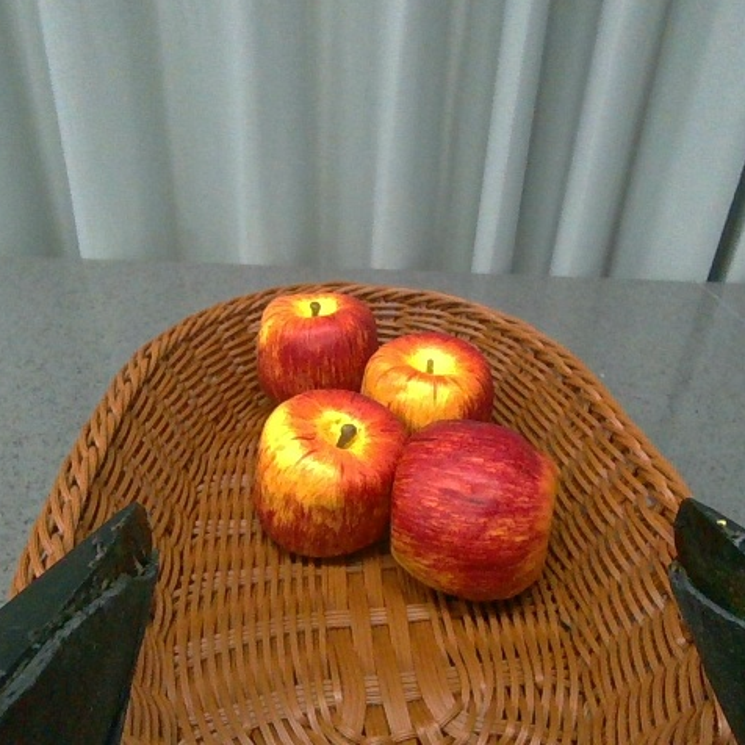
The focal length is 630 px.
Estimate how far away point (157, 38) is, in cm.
56.8
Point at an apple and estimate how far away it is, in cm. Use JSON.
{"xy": [473, 493], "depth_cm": 22.5}
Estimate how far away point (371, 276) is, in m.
0.632
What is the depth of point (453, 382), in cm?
29.1
